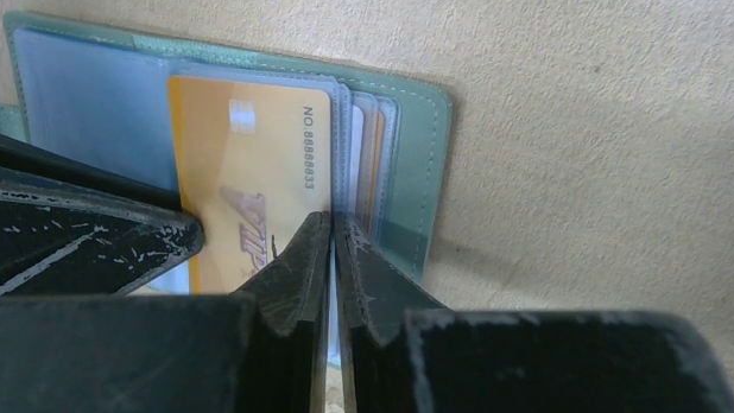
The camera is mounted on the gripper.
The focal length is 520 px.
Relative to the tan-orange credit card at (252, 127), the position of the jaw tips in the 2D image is lower.
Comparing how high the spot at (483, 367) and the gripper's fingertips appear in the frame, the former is lower.
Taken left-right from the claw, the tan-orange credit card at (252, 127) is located 2.4 centimetres left.
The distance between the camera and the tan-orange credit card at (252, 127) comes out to 15.4 centimetres.
